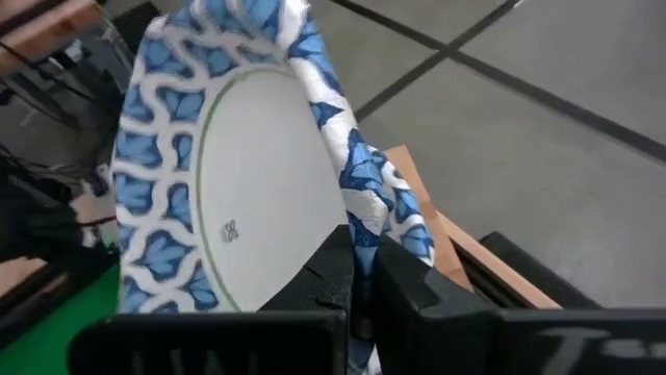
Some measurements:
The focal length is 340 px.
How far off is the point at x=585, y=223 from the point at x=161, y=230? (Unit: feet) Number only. 4.7
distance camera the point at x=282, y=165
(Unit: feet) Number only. 0.5
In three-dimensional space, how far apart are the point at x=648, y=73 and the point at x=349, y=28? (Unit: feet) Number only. 5.1
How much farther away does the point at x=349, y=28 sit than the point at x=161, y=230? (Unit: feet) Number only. 6.5
